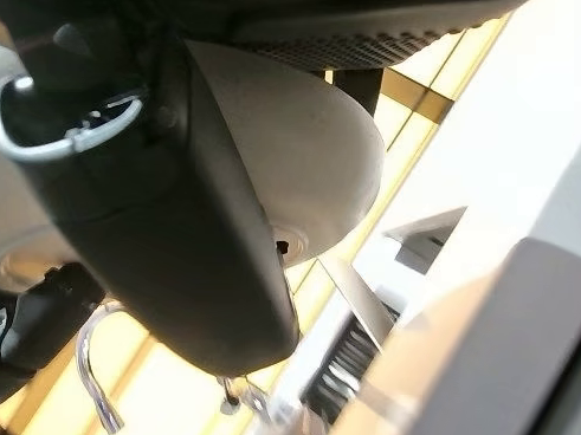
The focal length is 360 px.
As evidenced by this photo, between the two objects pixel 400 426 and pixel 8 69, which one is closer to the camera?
pixel 8 69

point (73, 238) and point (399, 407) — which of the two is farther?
point (399, 407)

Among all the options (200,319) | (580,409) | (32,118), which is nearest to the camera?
(32,118)

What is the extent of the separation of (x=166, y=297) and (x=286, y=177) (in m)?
0.051

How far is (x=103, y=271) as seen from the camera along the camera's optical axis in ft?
0.252

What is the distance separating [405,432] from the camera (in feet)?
0.457

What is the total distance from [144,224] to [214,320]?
0.111 ft

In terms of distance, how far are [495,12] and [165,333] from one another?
102 millimetres

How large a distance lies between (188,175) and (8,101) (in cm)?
3.4

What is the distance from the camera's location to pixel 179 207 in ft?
0.218

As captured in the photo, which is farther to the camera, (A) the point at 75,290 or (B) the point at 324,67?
(A) the point at 75,290

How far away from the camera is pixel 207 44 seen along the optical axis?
0.073 metres

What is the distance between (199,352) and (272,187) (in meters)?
0.054

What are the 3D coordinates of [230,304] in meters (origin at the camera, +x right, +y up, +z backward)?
(-0.015, -0.021, -0.086)

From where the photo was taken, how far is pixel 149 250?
0.072 meters

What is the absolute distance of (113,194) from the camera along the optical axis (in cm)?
6.3

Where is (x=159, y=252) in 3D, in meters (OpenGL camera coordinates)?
(-0.028, -0.007, -0.072)

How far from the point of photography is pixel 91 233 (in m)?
0.069

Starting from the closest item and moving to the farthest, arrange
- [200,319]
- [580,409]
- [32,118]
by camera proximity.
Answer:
[32,118]
[200,319]
[580,409]

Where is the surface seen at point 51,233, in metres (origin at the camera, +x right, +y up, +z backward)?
(-0.066, -0.004, -0.093)

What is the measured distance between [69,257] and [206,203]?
6.4cm

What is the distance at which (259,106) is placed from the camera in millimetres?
86

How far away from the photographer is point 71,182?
60 mm
